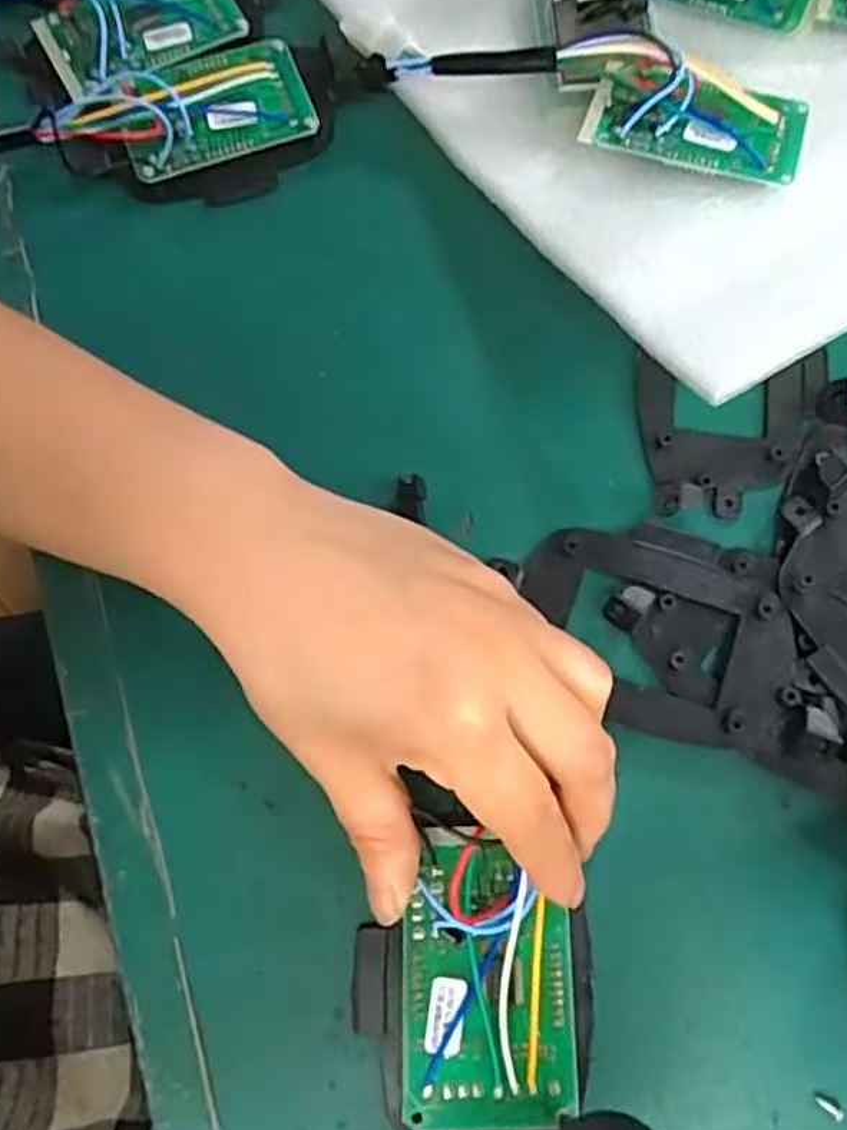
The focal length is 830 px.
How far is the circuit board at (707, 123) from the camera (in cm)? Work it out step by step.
Endpoints: (592, 98), (801, 150)
Actual size ≈ 8.2 cm
Size in the image = √((801 - 592)² + (150 - 98)²) = 215 px
Depth = focal length × actual size / size in the image = 830 × 8.2 / 215 = 31.7 cm
